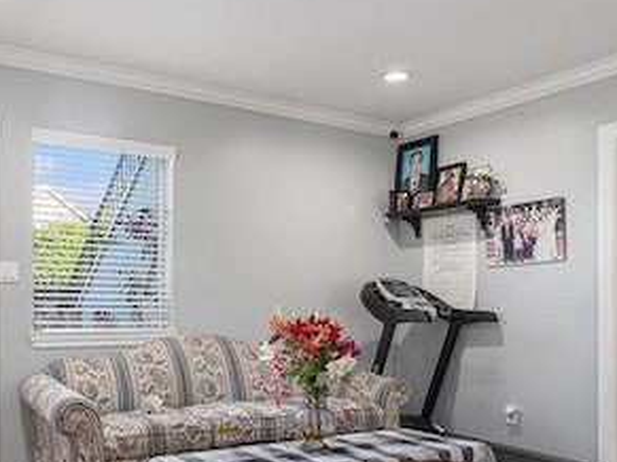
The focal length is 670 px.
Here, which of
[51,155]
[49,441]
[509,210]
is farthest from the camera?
[509,210]

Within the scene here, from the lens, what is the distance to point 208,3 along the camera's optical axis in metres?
3.48

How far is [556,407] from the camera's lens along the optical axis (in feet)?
14.5

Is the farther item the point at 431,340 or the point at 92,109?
the point at 431,340

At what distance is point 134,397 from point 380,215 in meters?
2.63

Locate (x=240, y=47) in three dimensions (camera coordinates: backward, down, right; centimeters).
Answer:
(-406, -104, -41)

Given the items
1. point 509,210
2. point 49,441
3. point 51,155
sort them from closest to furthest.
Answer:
point 49,441, point 51,155, point 509,210

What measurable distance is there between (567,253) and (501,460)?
4.60 ft

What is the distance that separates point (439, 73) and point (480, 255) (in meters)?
1.36

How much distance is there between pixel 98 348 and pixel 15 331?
530mm

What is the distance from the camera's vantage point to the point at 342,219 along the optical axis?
17.6 ft

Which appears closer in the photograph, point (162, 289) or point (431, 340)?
point (162, 289)

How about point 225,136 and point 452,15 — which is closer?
point 452,15

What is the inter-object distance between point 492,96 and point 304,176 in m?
1.43

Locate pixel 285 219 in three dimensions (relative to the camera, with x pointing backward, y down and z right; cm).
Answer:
(-505, -7, -18)

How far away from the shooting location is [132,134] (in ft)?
14.4

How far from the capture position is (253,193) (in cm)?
490

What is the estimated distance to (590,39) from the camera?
409 cm

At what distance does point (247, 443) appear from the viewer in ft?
11.9

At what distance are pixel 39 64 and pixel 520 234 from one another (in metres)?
3.31

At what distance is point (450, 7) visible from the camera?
3641 mm

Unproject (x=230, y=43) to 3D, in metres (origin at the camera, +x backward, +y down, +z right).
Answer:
(-3.99, -1.05, -0.46)

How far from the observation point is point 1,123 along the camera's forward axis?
3925mm
